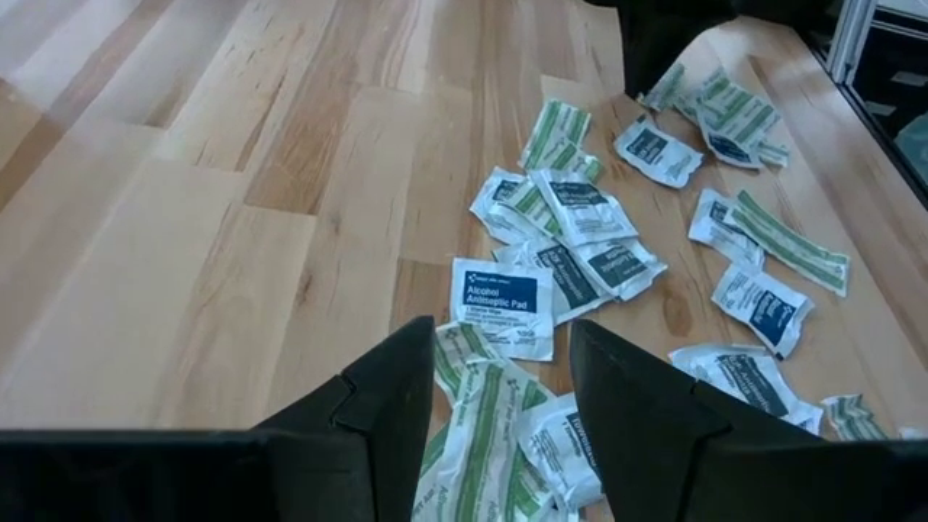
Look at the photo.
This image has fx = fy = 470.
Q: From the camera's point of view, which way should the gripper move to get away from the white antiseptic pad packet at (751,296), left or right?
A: Left.
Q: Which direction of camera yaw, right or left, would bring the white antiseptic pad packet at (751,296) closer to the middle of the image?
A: Right.
